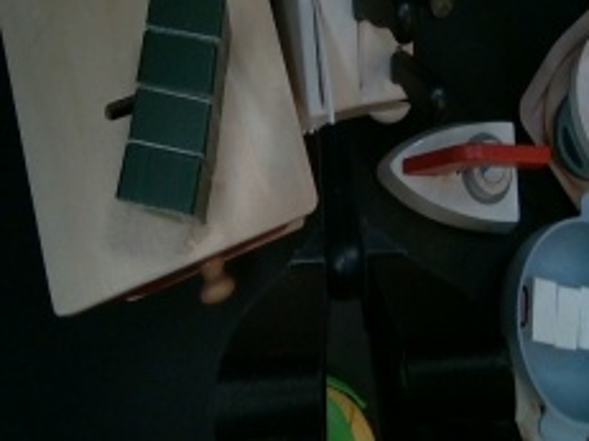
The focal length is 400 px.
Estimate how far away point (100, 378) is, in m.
0.296
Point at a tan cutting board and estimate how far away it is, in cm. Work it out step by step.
Location: (105, 85)
Opposite edges: (23, 147), (285, 81)
Apparent size = sqrt((285 - 23)^2 + (147 - 81)^2) = 270 px
True size: about 14.0 cm
Distance = focal length * true size / apparent size = 400 * 14.0 / 270 = 20.7 cm
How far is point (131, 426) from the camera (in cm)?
29.5
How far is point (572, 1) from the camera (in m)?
0.387
